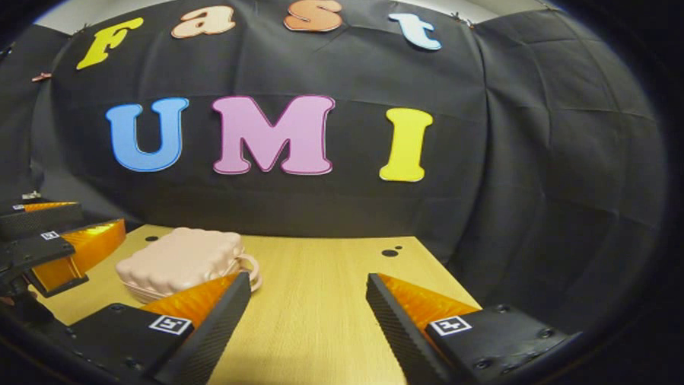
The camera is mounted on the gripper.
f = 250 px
Prompt: From this vantage point, how far off is the closed suitcase at pixel x=180, y=266? A rough figure will do. Answer in a sentence.
Response: The distance between the camera and the closed suitcase at pixel x=180, y=266 comes out to 382 millimetres.

Prompt: If I'm looking through this camera, how far away is the table at pixel x=310, y=333? A rough figure will do. Answer in a sentence.
Response: The table at pixel x=310, y=333 has a depth from the camera of 387 millimetres.

Prompt: How far back from the lens is point x=179, y=65? A rough figure will do. Answer in a sentence.
Response: The estimated depth of point x=179, y=65 from the camera is 532 millimetres.

